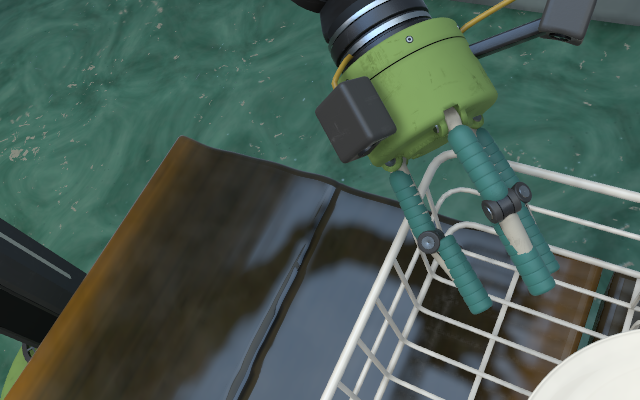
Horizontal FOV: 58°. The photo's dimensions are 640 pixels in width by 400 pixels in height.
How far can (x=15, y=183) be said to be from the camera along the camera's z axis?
1.806 m

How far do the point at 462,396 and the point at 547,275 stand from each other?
19.2 centimetres

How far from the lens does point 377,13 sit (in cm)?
32.2

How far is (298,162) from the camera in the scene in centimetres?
156.3

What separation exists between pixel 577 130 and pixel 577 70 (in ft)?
0.614

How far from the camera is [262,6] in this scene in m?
1.918

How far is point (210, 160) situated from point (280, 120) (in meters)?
1.031

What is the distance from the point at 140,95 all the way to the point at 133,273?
138.6 centimetres

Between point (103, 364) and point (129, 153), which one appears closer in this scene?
point (103, 364)

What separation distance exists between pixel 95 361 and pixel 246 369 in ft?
0.506

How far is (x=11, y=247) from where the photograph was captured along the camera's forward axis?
86.5 centimetres

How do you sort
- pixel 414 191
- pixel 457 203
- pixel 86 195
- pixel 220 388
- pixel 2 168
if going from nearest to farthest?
pixel 414 191 < pixel 220 388 < pixel 457 203 < pixel 86 195 < pixel 2 168

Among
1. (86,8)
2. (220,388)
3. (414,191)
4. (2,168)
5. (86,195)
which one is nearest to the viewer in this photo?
(414,191)

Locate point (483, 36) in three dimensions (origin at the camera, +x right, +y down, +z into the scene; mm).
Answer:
(455, -455, 1613)

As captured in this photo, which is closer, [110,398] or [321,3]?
[321,3]

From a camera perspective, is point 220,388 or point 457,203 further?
point 457,203

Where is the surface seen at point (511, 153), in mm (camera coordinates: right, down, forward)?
(466, -113, 1410)

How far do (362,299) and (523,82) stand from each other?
1.172 m

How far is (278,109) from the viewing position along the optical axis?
167.6cm

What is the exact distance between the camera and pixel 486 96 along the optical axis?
314mm

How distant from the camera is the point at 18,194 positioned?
5.835 feet

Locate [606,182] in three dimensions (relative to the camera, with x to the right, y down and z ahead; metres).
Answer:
(0.648, -0.040, 1.312)

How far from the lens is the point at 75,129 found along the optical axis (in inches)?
73.13
